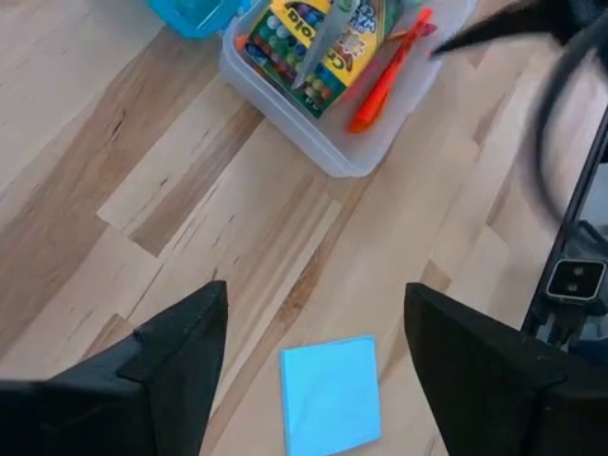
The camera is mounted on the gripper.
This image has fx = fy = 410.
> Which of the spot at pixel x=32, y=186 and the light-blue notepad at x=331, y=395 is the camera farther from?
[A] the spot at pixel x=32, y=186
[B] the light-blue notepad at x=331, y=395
B
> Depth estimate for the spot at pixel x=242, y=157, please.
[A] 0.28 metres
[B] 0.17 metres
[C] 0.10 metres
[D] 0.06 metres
A
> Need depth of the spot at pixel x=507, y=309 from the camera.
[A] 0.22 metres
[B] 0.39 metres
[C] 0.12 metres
B
